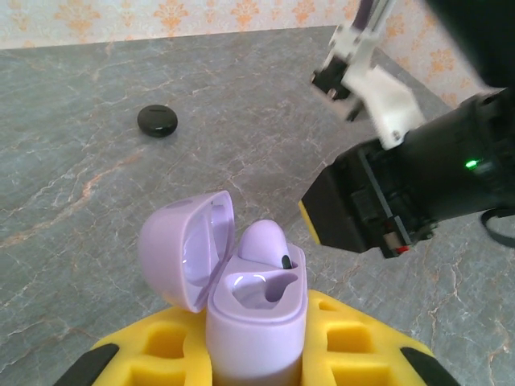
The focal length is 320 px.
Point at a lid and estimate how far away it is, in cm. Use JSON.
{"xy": [181, 277], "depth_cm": 6.2}
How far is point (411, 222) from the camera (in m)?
0.176
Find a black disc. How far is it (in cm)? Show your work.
Position in the image: (158, 121)
Edges: (138, 121), (177, 121)
Span in pixels = 177 − 138 = 39 px
True span ≈ 4.7 cm
Distance from the camera = focal length × true span / span in pixels = 320 × 4.7 / 39 = 38.6 cm
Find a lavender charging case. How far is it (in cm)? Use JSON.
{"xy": [254, 301], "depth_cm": 7.0}
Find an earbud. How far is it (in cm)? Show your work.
Position in the image: (263, 245)
Edges: (242, 236), (286, 247)
Span in pixels = √((286 − 242)² + (247 − 236)²) = 45 px
True span ≈ 1.2 cm
Distance from the camera = focal length × true span / span in pixels = 320 × 1.2 / 45 = 8.5 cm
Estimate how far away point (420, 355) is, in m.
0.058
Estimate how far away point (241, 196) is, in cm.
37.3
